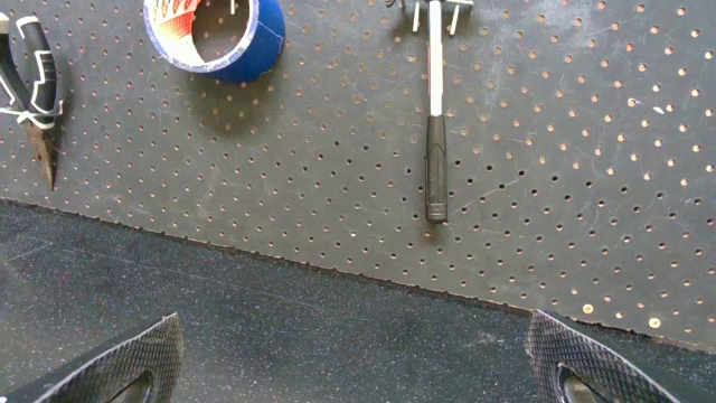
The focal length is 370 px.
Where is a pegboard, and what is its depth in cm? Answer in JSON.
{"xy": [266, 167], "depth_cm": 33.6}
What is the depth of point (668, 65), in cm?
26.0
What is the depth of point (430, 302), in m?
0.322
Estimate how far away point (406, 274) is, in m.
0.332
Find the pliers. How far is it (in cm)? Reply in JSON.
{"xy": [30, 105], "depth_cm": 34.5}
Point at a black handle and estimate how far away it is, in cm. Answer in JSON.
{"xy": [436, 175], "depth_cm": 30.4}
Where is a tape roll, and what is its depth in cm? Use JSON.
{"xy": [247, 62], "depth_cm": 28.1}
